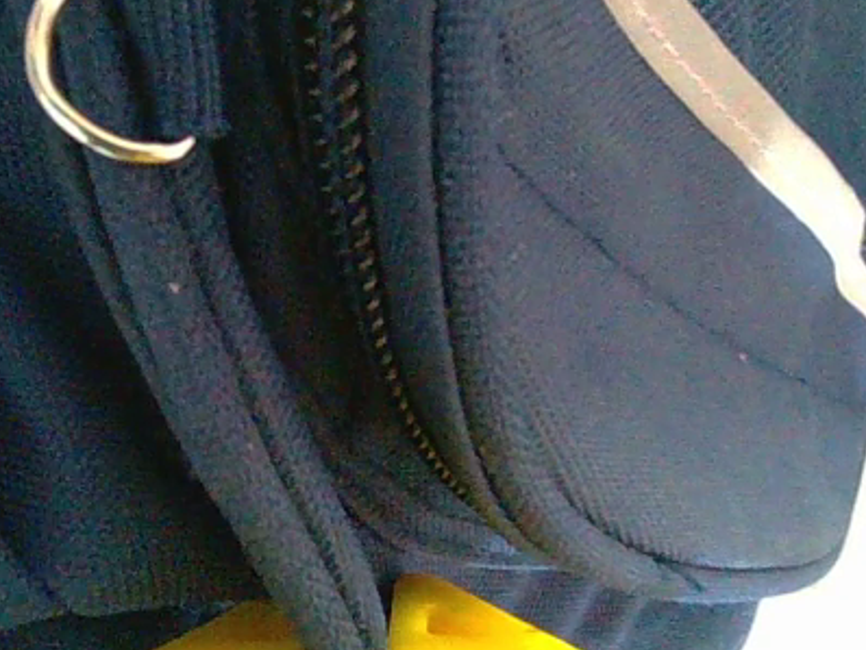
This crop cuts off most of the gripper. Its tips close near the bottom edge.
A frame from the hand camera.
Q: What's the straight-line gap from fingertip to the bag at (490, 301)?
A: 1.7 inches
